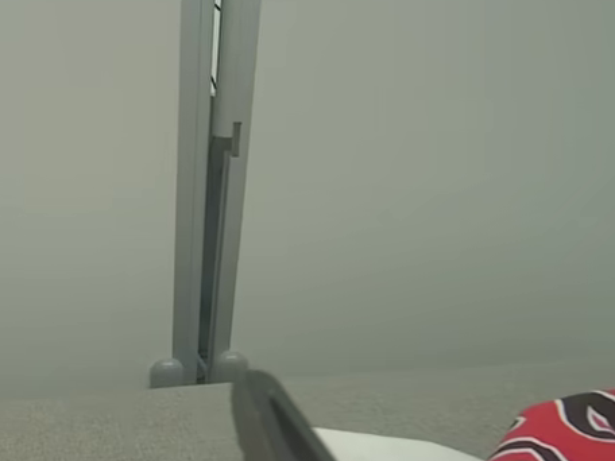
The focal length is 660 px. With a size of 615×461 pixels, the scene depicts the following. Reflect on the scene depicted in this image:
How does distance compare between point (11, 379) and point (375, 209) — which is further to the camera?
point (375, 209)

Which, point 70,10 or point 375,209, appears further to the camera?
point 375,209

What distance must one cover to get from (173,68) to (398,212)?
0.295 meters

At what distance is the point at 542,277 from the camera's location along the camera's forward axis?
88.3cm

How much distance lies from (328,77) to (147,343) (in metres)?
0.335

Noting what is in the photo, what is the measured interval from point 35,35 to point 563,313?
27.14 inches

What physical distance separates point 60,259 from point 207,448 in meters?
0.361

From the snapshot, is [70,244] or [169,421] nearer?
[169,421]

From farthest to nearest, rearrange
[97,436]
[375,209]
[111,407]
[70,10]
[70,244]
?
[375,209] → [70,244] → [70,10] → [111,407] → [97,436]

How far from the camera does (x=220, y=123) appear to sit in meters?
0.701

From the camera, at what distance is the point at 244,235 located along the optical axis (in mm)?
748

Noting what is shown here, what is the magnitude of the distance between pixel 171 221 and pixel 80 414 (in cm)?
31.6

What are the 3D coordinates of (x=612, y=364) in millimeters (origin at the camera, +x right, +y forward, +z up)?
(231, 585, -108)

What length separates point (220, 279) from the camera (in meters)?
0.755

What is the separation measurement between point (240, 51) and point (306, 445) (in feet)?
2.078

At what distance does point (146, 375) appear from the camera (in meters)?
0.746

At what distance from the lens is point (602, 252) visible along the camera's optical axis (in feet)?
2.936

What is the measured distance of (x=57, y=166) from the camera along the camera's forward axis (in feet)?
2.113

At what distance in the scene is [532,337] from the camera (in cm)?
90.9

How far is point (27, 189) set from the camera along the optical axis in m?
0.639

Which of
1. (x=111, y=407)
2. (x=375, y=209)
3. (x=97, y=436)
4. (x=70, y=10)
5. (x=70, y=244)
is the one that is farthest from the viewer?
(x=375, y=209)

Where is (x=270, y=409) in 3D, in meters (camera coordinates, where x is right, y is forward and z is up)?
(-0.005, 0.096, -0.026)

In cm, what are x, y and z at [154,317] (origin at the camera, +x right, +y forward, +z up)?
(-16.6, 73.1, -9.5)
